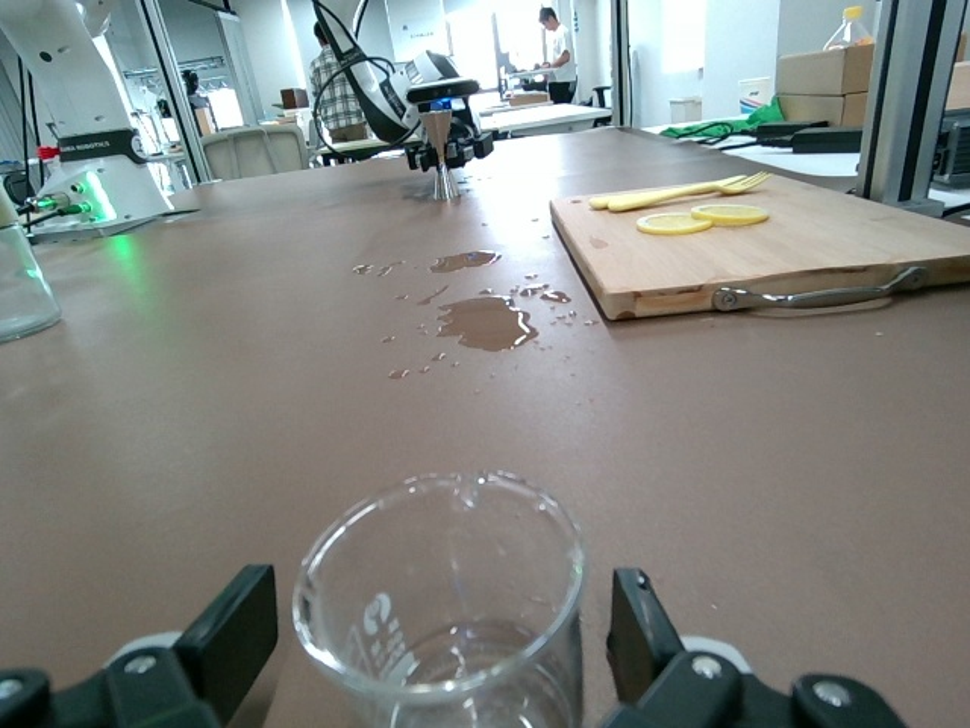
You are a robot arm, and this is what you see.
Tell me the sideways distance I'd have to cover to line up with the cup at (x=435, y=598). Answer in cm.
For the cup at (x=435, y=598): 0.4cm to the left.
Seen from my wrist camera, is the cup at (x=435, y=598) above or below my line, and how far in cm?
Nudge it 0.4cm down.
how far away is the cup at (x=435, y=598) from the camera in this shot
Answer in cm.
16.2cm.
